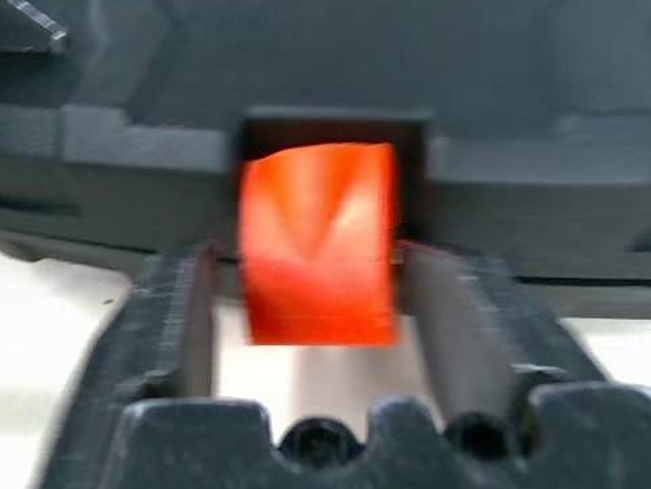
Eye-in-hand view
Can you tell whether the small orange plastic latch is broader than 5 centimeters? Reply YES or NO. NO.
